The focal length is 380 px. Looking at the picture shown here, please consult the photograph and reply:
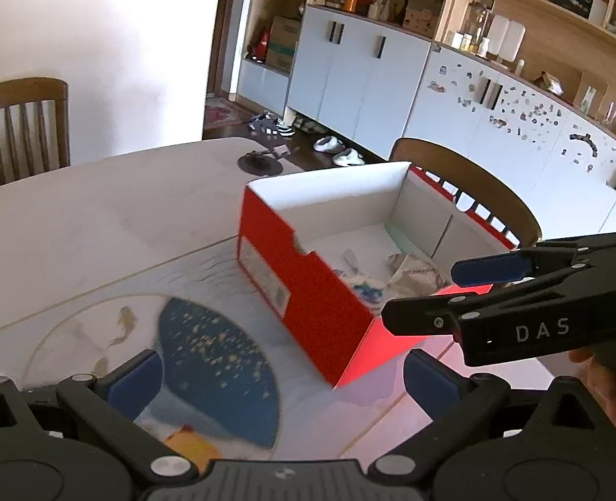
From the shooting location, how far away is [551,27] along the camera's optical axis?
1.505 m

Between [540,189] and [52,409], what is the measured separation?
6.675ft

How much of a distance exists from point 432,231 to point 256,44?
276.3 cm

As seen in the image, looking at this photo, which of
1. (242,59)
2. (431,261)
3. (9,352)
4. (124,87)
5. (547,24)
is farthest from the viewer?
(242,59)

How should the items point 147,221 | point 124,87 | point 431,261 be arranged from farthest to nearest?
point 124,87 → point 431,261 → point 147,221

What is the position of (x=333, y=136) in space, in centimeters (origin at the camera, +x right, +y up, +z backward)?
(18.3, 79.1, -257.7)

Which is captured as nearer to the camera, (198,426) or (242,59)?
(198,426)

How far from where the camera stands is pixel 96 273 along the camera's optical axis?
39.2 centimetres

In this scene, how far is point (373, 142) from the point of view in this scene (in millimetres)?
2307

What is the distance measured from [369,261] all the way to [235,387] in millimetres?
268

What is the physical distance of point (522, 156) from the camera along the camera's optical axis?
167.0 cm

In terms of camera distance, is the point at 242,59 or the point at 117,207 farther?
the point at 242,59

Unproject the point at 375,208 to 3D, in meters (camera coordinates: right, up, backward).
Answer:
(0.102, 0.063, -0.568)

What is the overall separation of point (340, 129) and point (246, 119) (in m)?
0.809

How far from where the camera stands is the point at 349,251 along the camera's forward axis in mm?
525

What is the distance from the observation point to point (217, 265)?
450 mm

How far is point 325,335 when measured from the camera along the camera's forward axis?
0.341 metres

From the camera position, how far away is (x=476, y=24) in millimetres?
1780

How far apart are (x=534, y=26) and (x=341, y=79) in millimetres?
1283

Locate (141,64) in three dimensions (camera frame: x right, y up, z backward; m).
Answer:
(-0.551, 0.636, -1.097)

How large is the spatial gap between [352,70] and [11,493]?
2.494 m

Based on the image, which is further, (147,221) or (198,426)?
(147,221)

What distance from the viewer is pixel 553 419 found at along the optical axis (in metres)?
0.067
